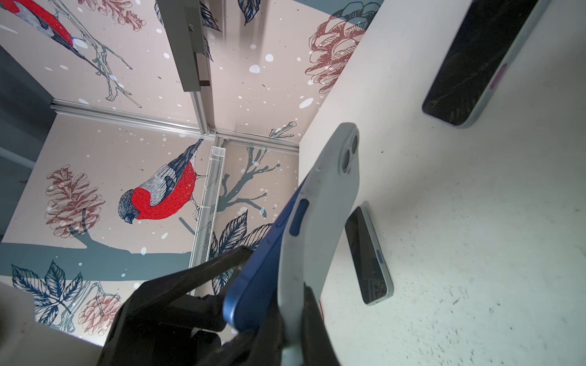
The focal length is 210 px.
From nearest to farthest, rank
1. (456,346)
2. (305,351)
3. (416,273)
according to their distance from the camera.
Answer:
1. (305,351)
2. (456,346)
3. (416,273)

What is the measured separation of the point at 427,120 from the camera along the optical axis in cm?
28.1

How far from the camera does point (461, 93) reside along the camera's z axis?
230mm

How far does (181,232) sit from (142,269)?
15.9 cm

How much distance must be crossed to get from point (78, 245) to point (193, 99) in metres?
0.596

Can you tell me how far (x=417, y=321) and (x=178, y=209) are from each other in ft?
2.629

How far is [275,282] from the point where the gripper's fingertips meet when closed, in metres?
0.010

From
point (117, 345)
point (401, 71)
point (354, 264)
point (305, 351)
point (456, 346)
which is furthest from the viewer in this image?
point (354, 264)

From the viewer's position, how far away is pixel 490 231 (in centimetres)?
19.7

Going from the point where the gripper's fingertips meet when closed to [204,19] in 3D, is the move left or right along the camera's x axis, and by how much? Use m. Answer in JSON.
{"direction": "left", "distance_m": 0.211}

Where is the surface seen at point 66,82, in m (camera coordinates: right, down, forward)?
(-0.750, -0.307, 0.687)

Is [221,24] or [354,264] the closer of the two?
[354,264]

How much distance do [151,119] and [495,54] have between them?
994 millimetres

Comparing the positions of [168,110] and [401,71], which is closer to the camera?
[401,71]

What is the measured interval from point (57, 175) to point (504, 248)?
1149 mm

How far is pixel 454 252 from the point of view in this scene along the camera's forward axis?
0.742ft

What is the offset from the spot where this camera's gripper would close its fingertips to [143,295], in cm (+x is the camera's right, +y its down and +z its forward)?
(-9.7, 1.9, 3.9)

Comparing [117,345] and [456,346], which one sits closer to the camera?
[117,345]

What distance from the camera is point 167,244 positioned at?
29.64 inches

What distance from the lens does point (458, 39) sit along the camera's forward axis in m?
0.240

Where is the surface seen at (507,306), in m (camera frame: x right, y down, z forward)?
(0.188, 0.102, 0.179)

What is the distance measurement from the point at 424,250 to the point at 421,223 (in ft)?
0.107

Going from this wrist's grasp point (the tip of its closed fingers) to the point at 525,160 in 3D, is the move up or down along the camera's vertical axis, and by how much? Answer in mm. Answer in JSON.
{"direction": "up", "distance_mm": 67}

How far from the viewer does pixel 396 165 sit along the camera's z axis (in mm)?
326

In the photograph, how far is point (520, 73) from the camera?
0.617 ft

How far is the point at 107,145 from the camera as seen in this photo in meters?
0.786

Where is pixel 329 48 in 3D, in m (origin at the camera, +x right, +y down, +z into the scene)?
(0.100, -0.320, 0.537)
